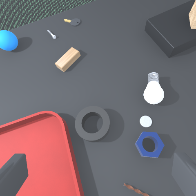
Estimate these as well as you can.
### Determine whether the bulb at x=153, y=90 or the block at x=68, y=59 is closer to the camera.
Should be the bulb.

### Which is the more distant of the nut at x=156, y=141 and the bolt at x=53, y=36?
Probably the bolt.

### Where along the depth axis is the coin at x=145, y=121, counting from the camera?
The coin at x=145, y=121 sits about 22.0 cm away.

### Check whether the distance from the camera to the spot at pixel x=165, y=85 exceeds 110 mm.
yes

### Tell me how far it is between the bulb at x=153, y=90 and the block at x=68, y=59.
About 16.3 cm, straight-line.

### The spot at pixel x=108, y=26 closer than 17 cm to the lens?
no

